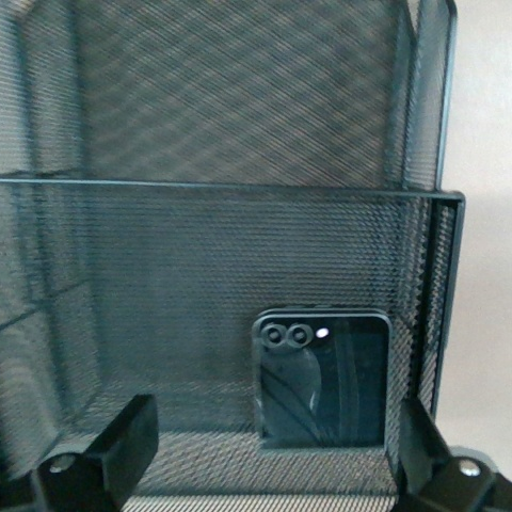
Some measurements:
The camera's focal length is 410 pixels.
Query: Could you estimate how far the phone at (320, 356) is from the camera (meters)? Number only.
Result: 0.21
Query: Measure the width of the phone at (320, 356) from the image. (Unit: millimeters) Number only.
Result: 70
